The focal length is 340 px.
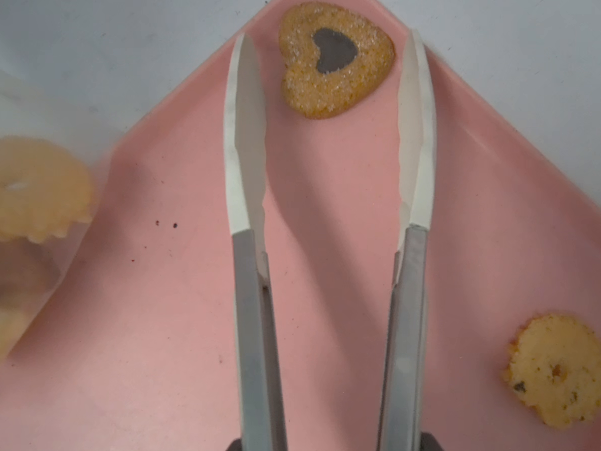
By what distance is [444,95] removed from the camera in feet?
0.545

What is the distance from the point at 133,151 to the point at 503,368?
0.185 meters

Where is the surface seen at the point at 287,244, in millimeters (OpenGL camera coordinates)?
(-5, -9, -150)

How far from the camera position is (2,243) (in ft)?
0.384

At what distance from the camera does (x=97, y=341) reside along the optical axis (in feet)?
0.458

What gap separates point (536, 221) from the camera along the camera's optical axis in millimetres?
152

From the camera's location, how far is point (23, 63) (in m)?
0.177

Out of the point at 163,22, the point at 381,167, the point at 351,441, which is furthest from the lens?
the point at 163,22

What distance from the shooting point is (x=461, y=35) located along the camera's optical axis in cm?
18.1

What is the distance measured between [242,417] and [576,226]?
15.9cm

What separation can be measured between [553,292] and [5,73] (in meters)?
0.273

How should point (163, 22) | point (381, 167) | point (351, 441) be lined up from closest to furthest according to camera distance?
point (351, 441) → point (381, 167) → point (163, 22)

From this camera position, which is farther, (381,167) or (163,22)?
(163,22)

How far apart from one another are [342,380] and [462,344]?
53 mm

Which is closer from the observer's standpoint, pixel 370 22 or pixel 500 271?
pixel 500 271

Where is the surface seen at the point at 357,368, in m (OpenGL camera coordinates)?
(0.024, -0.056, -0.135)

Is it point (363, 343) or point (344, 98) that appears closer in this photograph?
point (363, 343)

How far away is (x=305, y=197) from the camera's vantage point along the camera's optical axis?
0.511 feet

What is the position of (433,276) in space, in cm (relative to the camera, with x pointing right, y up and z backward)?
(5.9, -2.1, -14.6)

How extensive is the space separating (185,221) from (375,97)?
105 millimetres

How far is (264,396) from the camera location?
91 mm

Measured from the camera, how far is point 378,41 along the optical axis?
0.170m

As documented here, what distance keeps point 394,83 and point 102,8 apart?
152 millimetres
